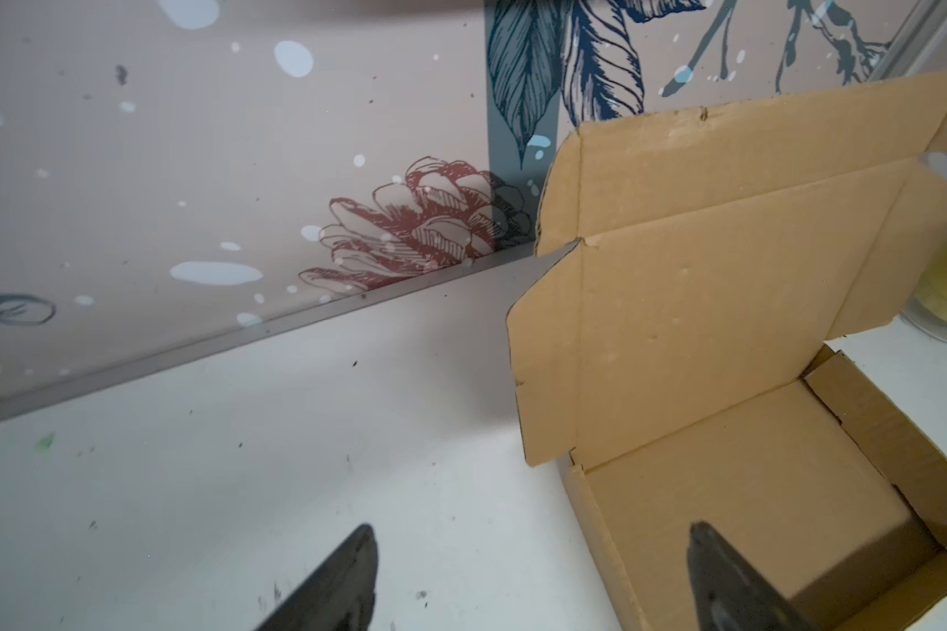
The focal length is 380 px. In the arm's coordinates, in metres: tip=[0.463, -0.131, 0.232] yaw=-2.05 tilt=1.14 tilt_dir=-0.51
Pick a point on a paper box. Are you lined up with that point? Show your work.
Paper box: pixel (749, 491)
Spot straight below the gripper: (506, 610)
Offset right in the image ≈ 0.206 m
Offset up in the image ≈ 0.077 m
Image right, in the arm's axes = (cos(yaw), sin(yaw)) = (cos(-2.05), sin(-2.05)) = (-0.461, -0.887)
Image up, in the arm's axes = (-sin(yaw), cos(yaw)) = (0.887, -0.461)
Move = offset right × image right + offset up × image up = 0.206 × (-0.461, -0.887) + 0.077 × (0.887, -0.461) = (-0.027, -0.218) m
Target = tip + move = (0.463, -0.131) + (-0.027, -0.218) = (0.436, -0.349) m
Distance to move = √((-0.027)² + (-0.218)²) = 0.220 m
Lined up (within 0.02 m)? 0.220 ≥ 0.02, so no
